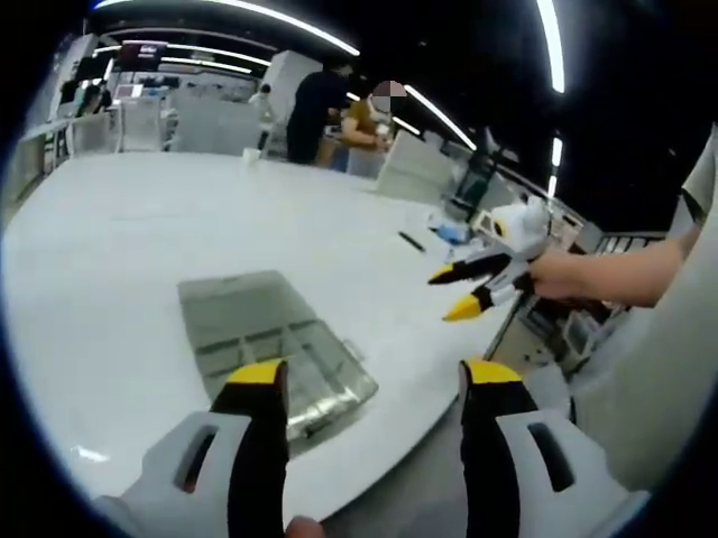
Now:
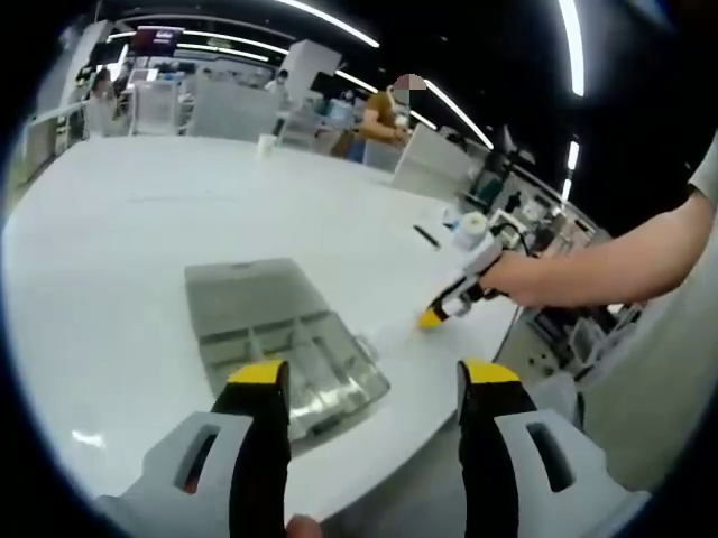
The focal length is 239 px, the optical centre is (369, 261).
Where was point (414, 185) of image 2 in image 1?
[398, 191]
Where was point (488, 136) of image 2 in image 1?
[471, 137]
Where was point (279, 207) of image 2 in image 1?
[265, 221]
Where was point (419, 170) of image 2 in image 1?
[402, 177]
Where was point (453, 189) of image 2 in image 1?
[438, 193]
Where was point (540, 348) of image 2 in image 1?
[534, 343]
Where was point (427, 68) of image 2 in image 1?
[409, 74]
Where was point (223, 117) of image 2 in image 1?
[208, 132]
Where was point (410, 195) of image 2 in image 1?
[394, 202]
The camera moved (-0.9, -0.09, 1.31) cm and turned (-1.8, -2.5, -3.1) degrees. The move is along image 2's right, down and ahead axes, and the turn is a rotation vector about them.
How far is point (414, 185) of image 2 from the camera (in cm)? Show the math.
Match in image 1: (398, 191)
Lens distortion: small
Corrected for the turn = (398, 191) rotated by (1.8, 2.5, 3.1) degrees = (413, 184)
Shift in x = 413 - 414 = -1 px, too small to triangulate
Estimated depth ~ 129.0 cm
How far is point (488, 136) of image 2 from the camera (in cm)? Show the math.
Match in image 1: (471, 137)
Lens distortion: too large to triangulate
Estimated depth ~ 439.3 cm
